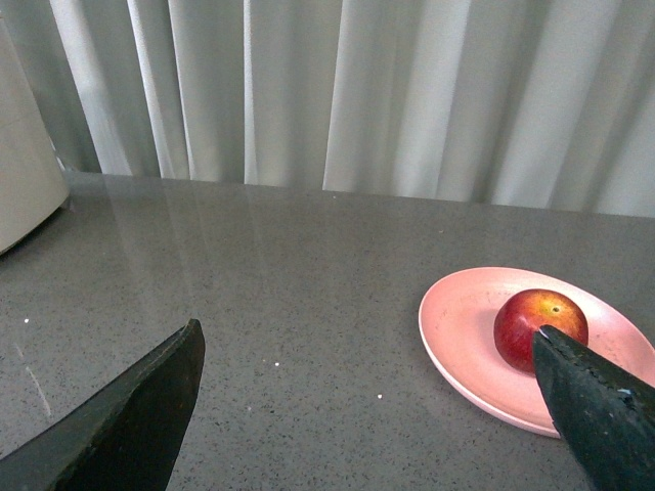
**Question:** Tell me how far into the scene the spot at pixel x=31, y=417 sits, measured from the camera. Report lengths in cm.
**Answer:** ~35.2cm

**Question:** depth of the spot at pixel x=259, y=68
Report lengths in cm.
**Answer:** ~64.3cm

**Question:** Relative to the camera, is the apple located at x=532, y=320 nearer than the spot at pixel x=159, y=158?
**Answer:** Yep

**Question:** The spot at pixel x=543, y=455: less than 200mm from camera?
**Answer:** Nope

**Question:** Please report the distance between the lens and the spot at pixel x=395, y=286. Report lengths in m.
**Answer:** ~0.514m

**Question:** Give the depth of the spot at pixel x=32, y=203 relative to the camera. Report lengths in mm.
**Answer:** ~592mm

